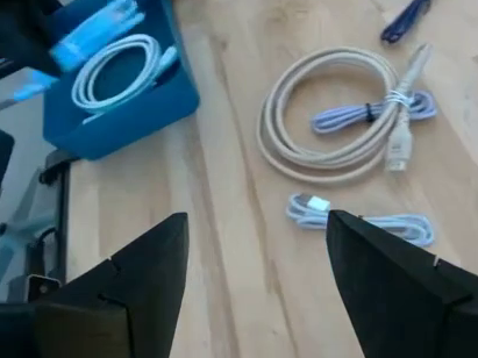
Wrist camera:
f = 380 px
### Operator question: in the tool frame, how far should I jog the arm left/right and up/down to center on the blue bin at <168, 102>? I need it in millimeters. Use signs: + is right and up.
(-70, -31)

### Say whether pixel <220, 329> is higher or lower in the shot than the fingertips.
Lower.

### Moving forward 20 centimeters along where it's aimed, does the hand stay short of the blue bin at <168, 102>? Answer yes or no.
Yes.

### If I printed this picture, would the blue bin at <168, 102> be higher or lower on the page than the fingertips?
Higher.

